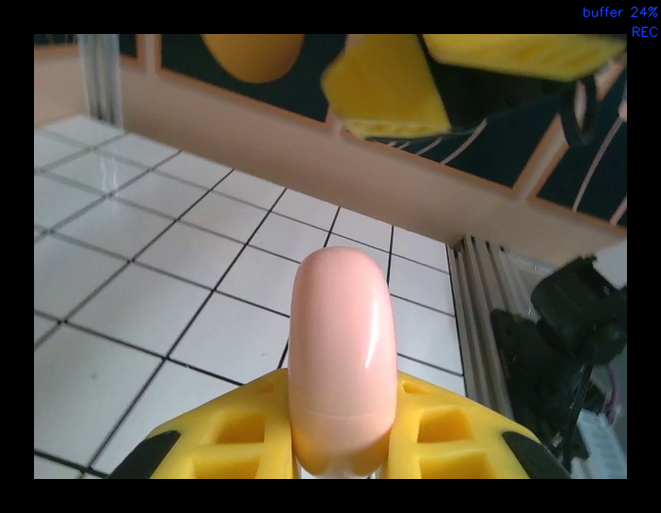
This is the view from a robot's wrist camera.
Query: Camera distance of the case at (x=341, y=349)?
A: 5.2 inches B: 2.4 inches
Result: B: 2.4 inches
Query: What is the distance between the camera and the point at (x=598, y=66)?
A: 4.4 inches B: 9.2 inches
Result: A: 4.4 inches
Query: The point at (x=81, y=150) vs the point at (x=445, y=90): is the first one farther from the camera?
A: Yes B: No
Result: A: Yes
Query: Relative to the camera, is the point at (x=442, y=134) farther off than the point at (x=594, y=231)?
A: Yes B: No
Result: B: No
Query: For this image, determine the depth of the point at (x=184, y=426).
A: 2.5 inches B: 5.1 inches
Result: A: 2.5 inches
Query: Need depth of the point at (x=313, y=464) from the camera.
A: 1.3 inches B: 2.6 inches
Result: B: 2.6 inches
